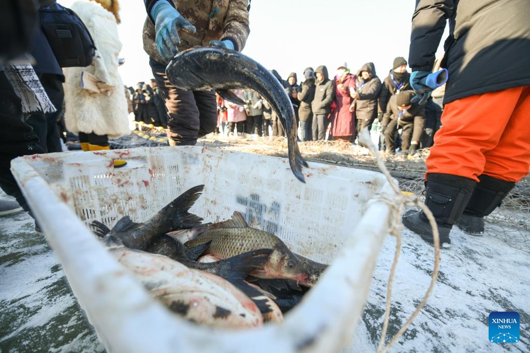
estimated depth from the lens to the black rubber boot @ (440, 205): 4.1 feet
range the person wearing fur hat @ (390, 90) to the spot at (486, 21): 10.7 feet
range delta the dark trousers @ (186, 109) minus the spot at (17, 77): 1.9 feet
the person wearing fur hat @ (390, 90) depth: 13.7 feet
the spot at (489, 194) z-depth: 4.4 feet
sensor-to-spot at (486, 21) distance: 3.7 feet
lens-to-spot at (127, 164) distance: 3.8 feet
